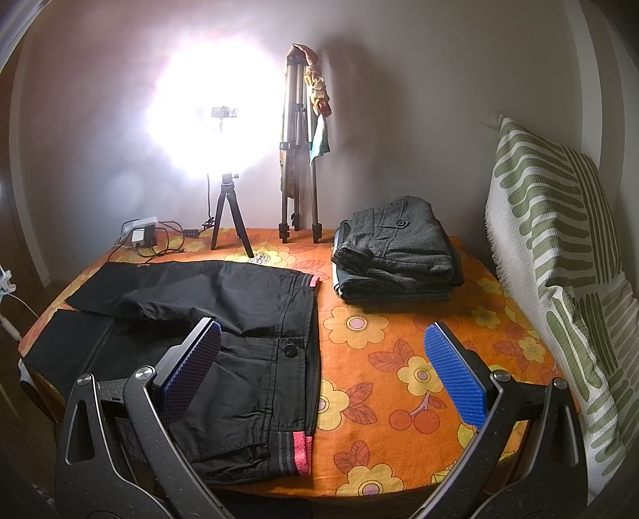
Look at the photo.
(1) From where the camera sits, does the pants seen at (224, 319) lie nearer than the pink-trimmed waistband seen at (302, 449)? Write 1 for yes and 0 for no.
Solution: 0
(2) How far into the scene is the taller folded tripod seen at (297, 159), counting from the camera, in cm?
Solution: 55.9 cm
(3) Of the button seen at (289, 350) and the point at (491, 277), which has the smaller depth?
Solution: the button seen at (289, 350)
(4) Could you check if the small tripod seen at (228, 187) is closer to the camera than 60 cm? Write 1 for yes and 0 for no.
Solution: 1
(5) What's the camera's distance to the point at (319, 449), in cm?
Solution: 18.7 cm
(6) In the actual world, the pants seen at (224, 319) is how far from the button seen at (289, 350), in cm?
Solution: 11.2 cm
